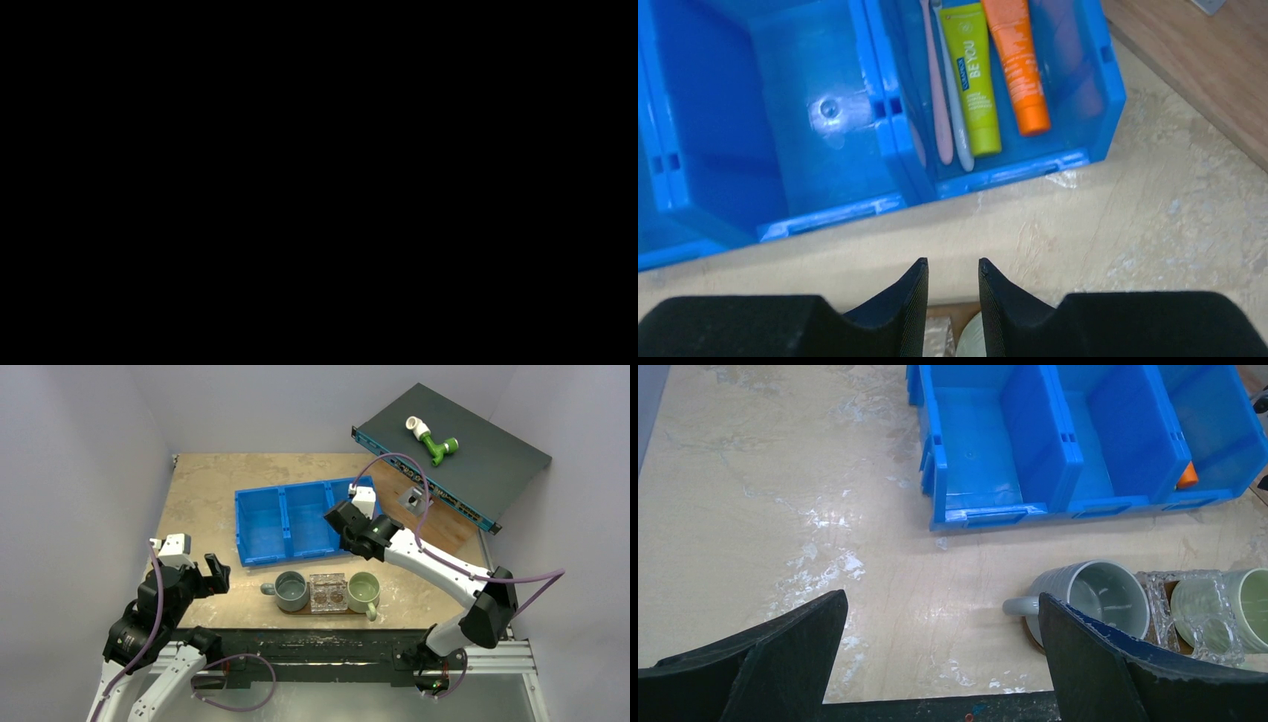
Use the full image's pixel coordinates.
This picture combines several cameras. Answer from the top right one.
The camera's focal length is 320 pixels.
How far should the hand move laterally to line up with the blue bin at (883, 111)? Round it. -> left: 4 centimeters
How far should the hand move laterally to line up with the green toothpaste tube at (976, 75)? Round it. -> right: 2 centimeters
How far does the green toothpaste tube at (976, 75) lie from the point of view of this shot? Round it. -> about 29 centimeters
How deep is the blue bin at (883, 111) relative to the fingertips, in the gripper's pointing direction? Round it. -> about 10 centimeters
